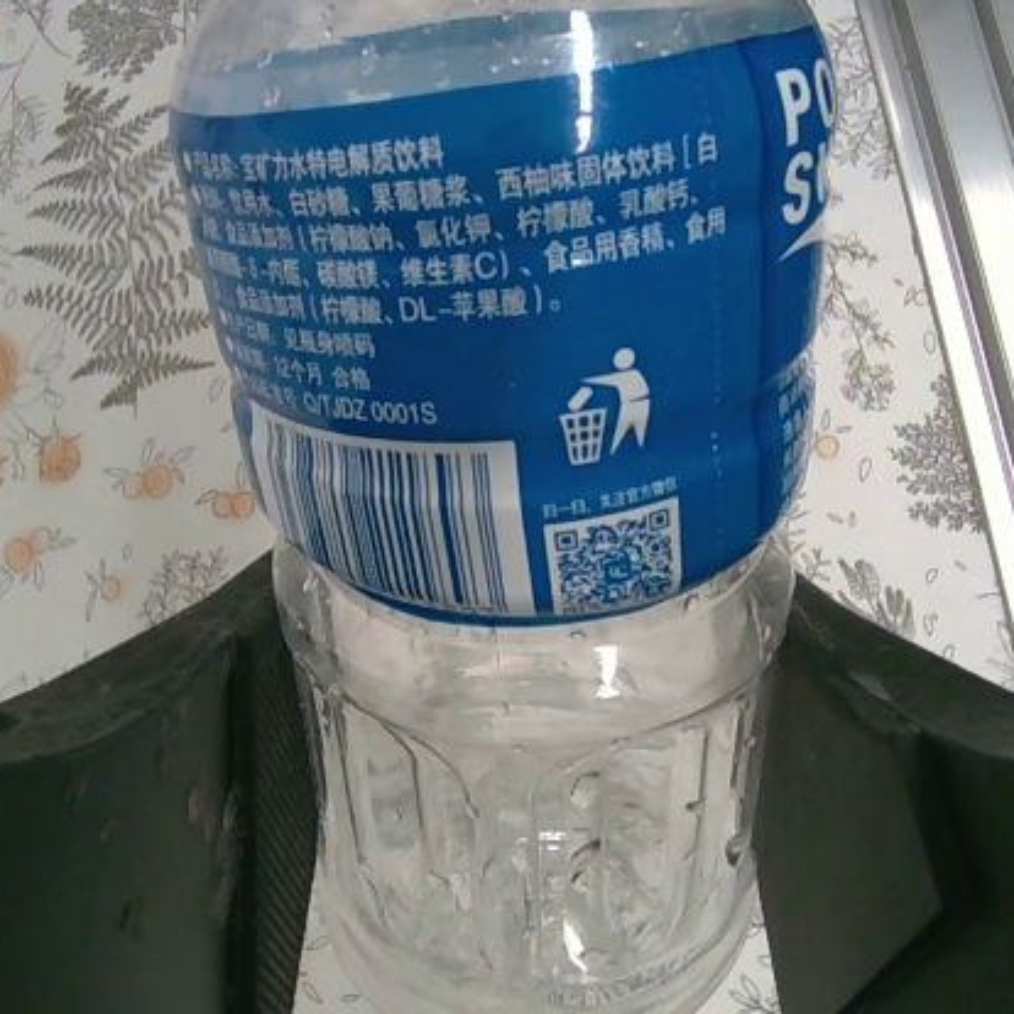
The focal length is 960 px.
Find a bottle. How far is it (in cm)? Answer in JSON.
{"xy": [500, 118], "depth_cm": 7.3}
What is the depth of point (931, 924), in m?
0.071
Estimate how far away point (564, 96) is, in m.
0.074
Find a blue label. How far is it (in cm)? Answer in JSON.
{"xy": [518, 309], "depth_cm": 7.8}
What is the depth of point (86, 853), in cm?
6.7
